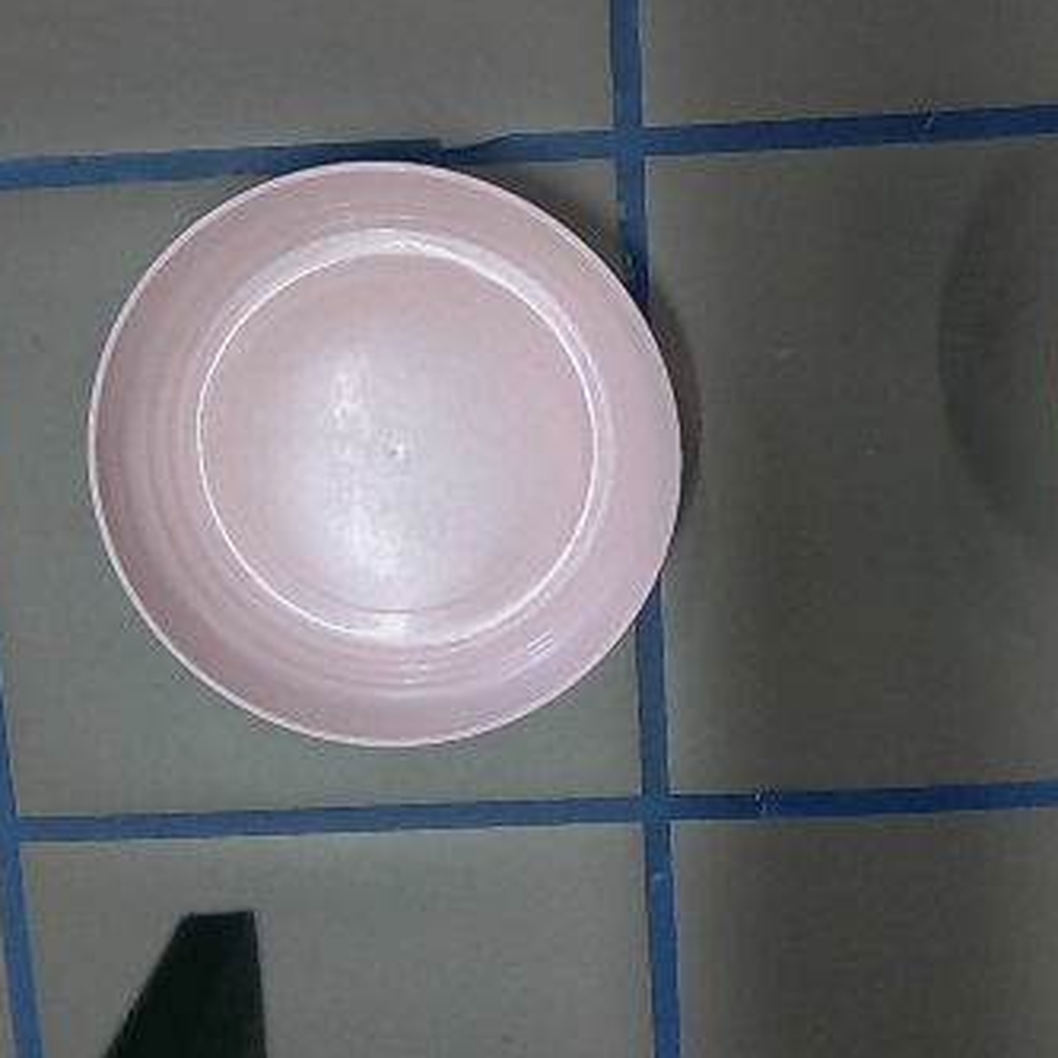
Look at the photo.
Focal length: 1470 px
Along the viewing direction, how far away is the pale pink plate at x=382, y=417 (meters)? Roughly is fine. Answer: 0.52 meters.
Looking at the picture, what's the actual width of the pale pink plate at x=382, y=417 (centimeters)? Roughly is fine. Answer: 20 centimeters.
